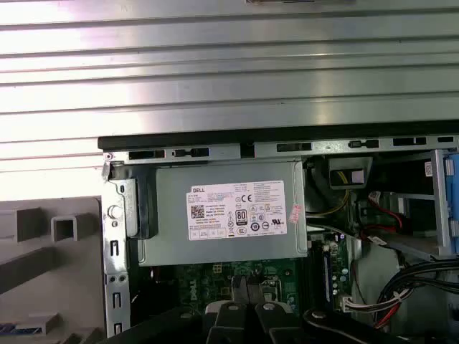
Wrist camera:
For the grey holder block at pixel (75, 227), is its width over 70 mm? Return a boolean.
False

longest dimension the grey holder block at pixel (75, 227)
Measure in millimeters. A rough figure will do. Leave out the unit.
52

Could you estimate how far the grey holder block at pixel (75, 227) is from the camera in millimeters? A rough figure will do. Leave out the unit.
331

